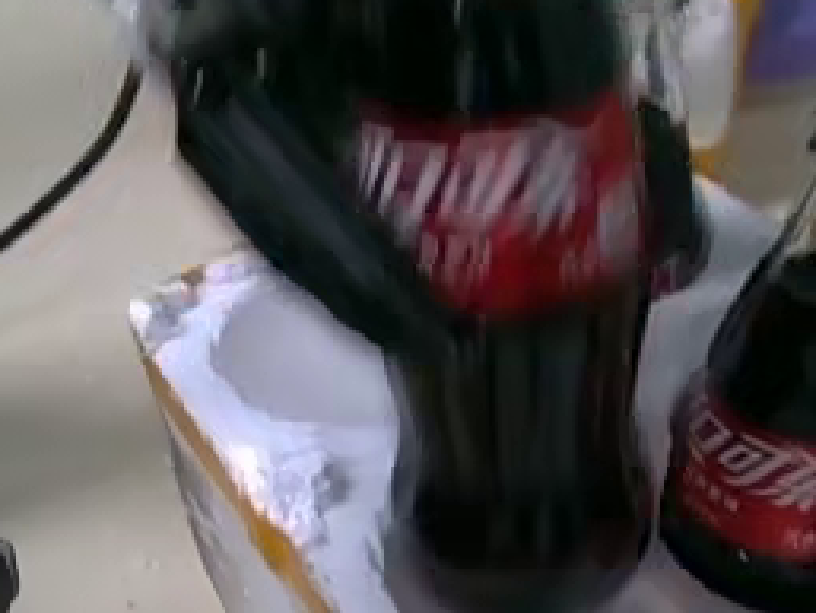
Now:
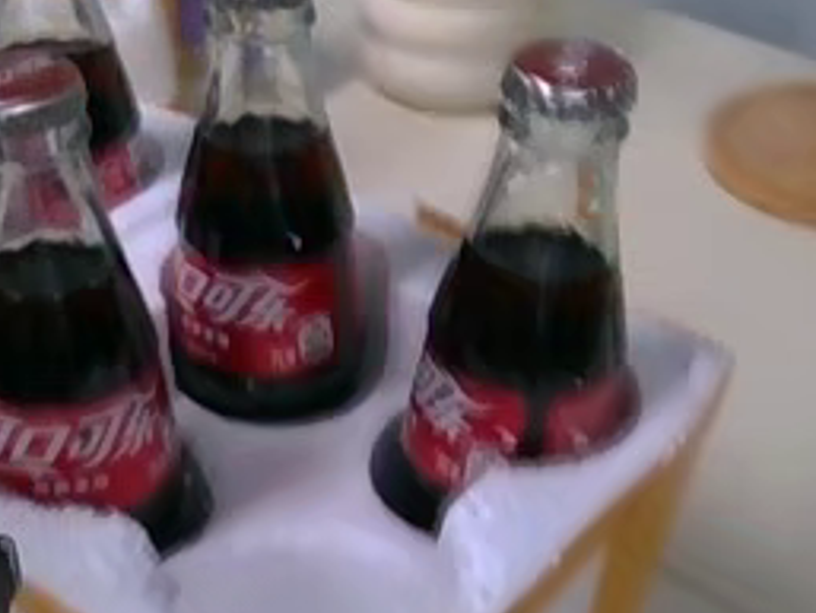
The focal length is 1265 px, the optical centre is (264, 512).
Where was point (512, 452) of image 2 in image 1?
out of view
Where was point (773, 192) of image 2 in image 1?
out of view
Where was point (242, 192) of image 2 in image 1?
[805, 347]
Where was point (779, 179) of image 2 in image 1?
out of view
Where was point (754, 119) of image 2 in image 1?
out of view
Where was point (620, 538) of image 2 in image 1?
out of view
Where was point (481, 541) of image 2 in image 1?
out of view
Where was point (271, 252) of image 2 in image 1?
out of view
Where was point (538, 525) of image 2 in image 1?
out of view
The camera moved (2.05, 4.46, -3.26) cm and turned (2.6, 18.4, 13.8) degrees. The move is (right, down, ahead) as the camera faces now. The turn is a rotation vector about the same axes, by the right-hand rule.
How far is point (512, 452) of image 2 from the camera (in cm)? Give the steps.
In image 1: out of view, so can't triangulate
Estimated depth ≈ 29.4 cm
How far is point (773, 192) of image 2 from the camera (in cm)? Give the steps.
In image 1: out of view, so can't triangulate
Estimated depth ≈ 56.8 cm
